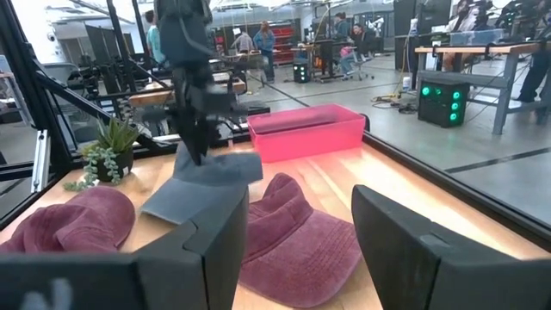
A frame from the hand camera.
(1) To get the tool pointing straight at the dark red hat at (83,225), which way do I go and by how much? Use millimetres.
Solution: left 251 and down 148
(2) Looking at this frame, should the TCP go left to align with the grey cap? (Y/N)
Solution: Y
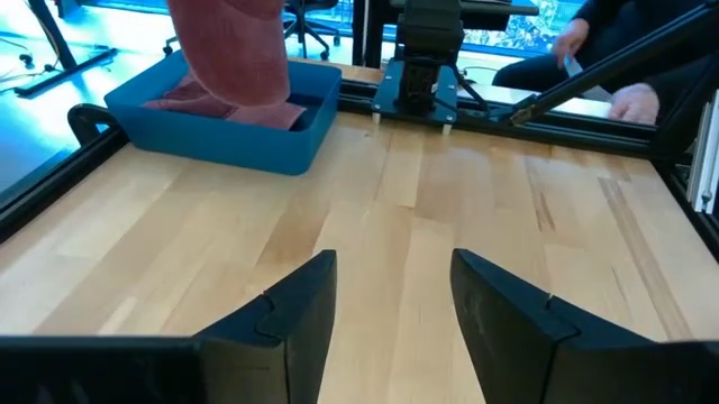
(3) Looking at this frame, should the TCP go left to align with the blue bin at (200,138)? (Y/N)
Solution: Y
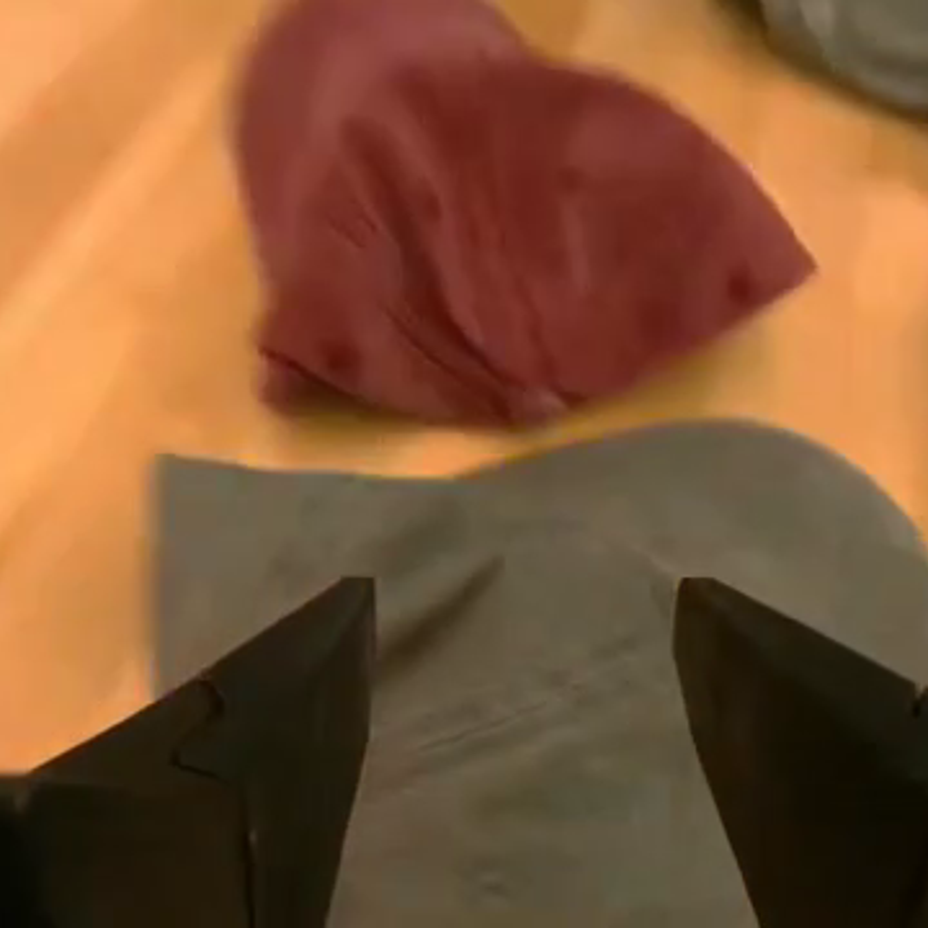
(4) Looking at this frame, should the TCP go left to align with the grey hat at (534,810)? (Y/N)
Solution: N
